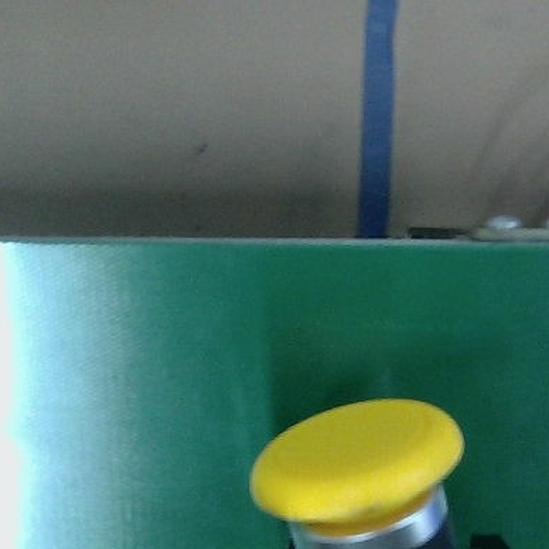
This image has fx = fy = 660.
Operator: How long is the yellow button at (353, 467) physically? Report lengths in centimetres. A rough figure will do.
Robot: 4 cm.
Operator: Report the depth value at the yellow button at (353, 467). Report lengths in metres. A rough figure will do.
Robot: 0.13 m.
